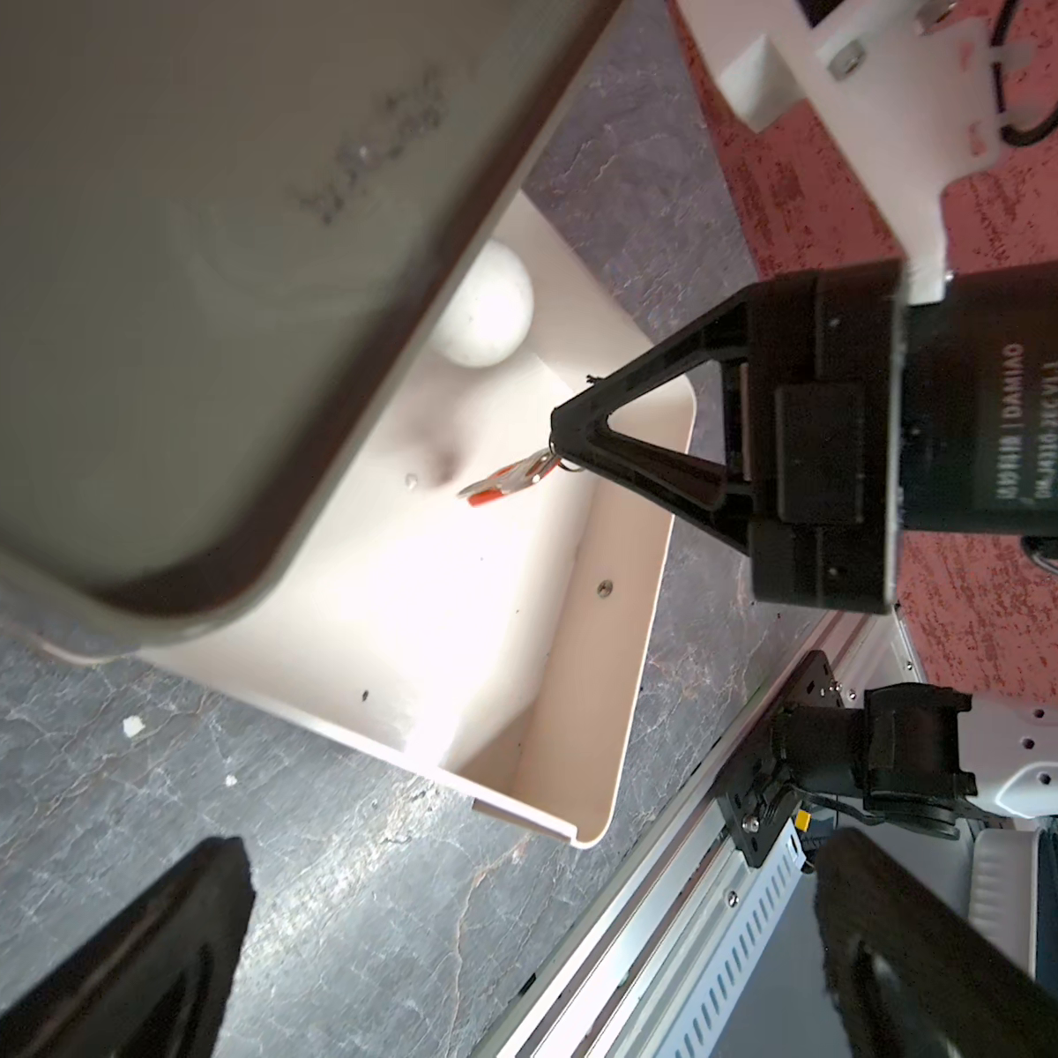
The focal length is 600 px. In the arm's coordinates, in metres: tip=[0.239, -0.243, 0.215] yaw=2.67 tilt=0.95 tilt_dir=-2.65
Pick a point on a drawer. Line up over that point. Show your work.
Drawer: pixel (469, 622)
Going straight down, the gripper lands at: (225, 759)
Offset right in the image ≈ 0.072 m
Offset up in the image ≈ 0.052 m
Image right, in the arm's axes = (cos(yaw), sin(yaw)) = (cos(2.67), sin(2.67)) = (-0.891, 0.454)
Image up, in the arm's axes = (-sin(yaw), cos(yaw)) = (-0.454, -0.891)
Move = offset right × image right + offset up × image up = 0.072 × (-0.891, 0.454) + 0.052 × (-0.454, -0.891) = (-0.088, -0.014) m
Goal = tip + move = (0.239, -0.243) + (-0.088, -0.014) = (0.151, -0.257) m
Distance to move = √((-0.088)² + (-0.014)²) = 0.089 m
Lined up already (within 0.02 m)? 0.089 ≥ 0.02, so no
